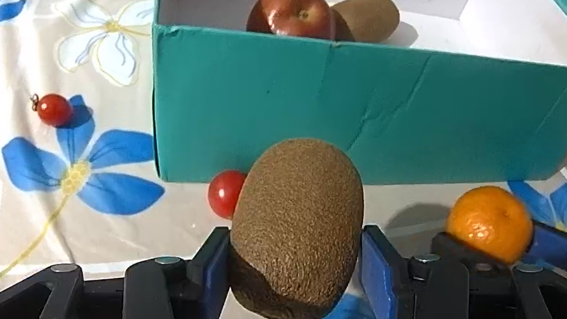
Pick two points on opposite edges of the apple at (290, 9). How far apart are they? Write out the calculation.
Real span ≈ 5.5 cm
Edge pixels: (254, 6), (332, 13)
Span in the image = sqrt((332 - 254)^2 + (13 - 6)^2) = 78 px
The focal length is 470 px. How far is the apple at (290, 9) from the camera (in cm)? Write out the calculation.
Depth = focal length * real span / span in the image = 470 * 5.5 / 78 = 33.1 cm
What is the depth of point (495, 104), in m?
0.245
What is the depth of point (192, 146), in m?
0.242
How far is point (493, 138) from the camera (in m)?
0.271
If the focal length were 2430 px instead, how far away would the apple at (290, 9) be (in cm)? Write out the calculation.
Depth = focal length * real span / span in the image = 2430 * 5.5 / 78 = 171.3 cm
